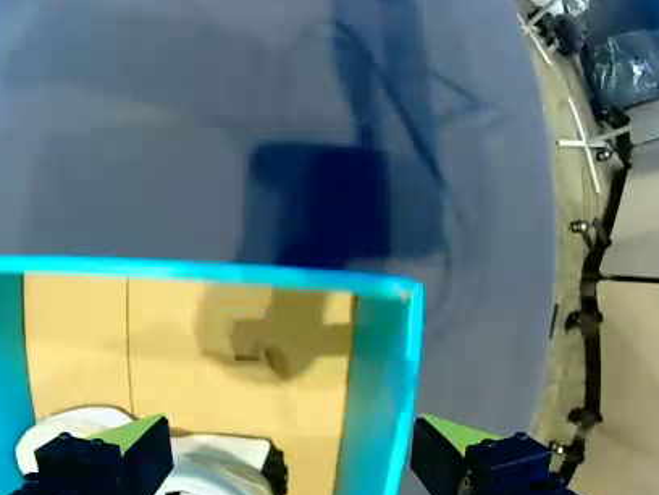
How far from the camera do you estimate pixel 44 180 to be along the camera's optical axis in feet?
0.905

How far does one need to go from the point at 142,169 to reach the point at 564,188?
155.2cm

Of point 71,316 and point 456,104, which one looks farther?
point 456,104

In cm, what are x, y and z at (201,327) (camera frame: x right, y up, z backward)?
(-11.5, -7.0, -28.5)

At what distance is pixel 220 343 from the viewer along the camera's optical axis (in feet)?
0.938

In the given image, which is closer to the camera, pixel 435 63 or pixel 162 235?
pixel 162 235

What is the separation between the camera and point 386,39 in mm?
330

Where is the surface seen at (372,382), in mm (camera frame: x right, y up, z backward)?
(31, -93, -223)

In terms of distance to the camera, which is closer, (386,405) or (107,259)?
(107,259)

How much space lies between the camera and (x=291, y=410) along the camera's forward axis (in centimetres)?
28.8

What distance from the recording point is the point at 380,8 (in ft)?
1.092

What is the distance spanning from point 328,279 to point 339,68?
25.4 cm

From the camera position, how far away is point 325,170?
0.310m

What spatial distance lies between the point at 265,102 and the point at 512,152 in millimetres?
269

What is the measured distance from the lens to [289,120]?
1.016ft

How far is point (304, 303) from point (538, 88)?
40.5 centimetres

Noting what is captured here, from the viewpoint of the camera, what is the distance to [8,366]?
0.222 m

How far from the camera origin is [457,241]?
32.1 cm

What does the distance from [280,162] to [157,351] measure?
210 mm

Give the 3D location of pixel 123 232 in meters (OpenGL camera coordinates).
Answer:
(-0.195, 0.020, -0.284)

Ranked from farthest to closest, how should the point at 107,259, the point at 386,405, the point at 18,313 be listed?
the point at 18,313 → the point at 386,405 → the point at 107,259

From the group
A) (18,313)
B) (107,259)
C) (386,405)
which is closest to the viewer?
(107,259)

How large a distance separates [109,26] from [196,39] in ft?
0.446
